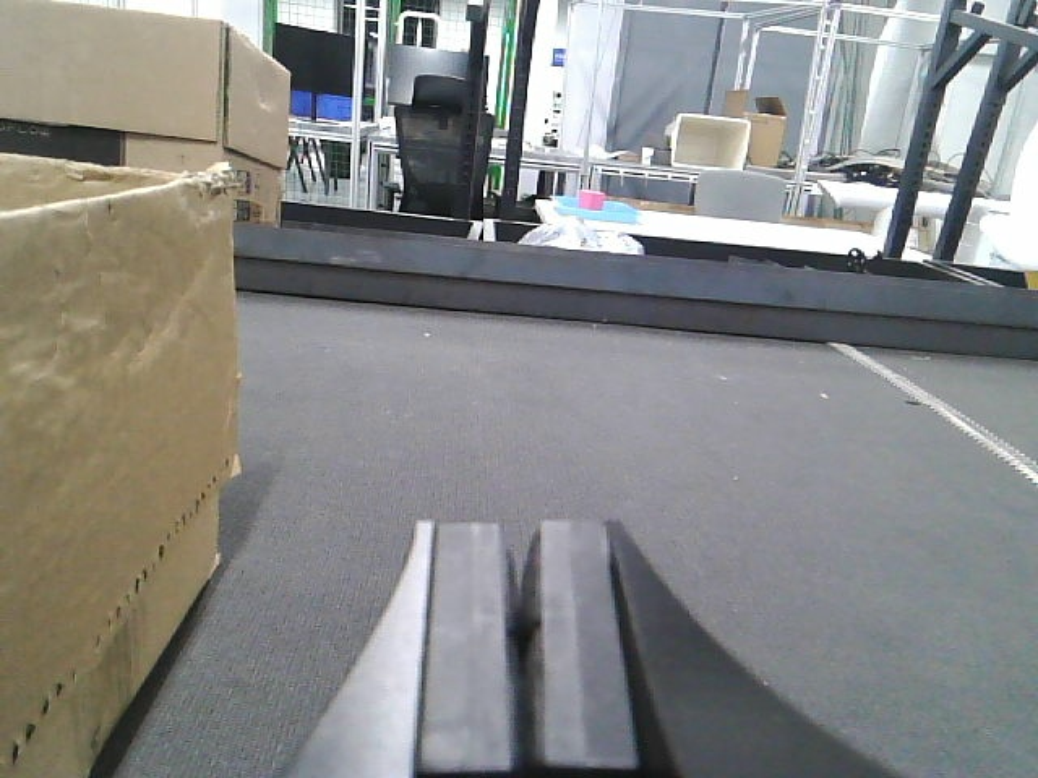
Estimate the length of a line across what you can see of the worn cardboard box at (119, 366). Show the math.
Actual size ≈ 22.6 cm
Edge pixels: (119, 169), (119, 715)
Size in pixels = 715 - 169 = 546 px
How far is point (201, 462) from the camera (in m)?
0.349
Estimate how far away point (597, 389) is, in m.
0.738
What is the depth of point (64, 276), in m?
0.217
